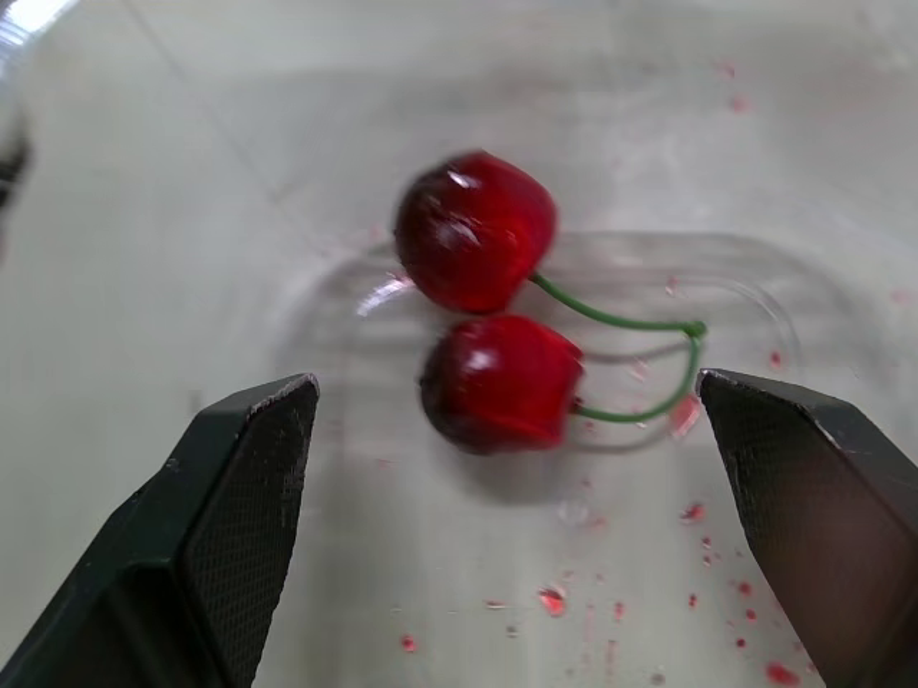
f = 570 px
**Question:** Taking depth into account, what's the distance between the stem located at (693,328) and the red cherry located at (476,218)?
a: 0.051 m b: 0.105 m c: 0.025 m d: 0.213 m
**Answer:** a: 0.051 m

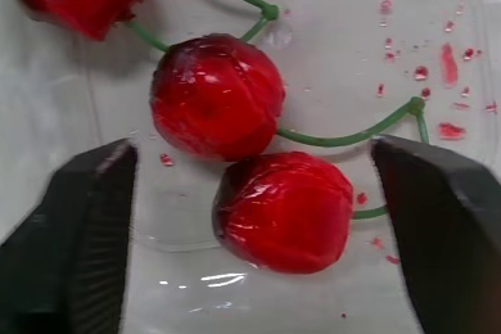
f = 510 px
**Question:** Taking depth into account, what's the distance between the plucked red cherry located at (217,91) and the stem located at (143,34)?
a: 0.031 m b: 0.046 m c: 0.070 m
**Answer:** a: 0.031 m

